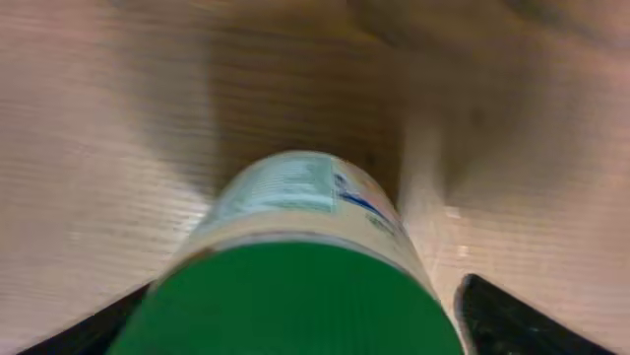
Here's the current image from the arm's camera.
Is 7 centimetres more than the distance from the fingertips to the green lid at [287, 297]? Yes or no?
yes
